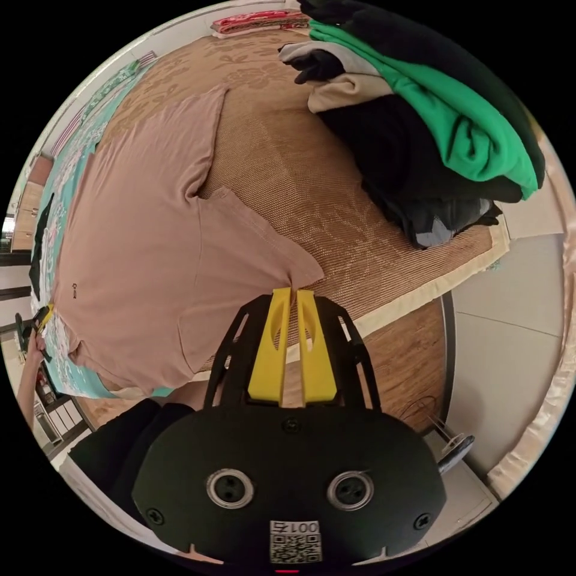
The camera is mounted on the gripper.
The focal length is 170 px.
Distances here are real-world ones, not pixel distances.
Between the spot at pixel (396,332) and the spot at pixel (385,366), the distance is 25.7 cm.
Along the camera's viewing axis, the spot at pixel (253,162) is 25.5 cm out.
From the lens, the spot at pixel (385,366) is about 101.7 cm away.
Seen from the camera, the spot at pixel (247,157) lies at a depth of 25.8 cm.
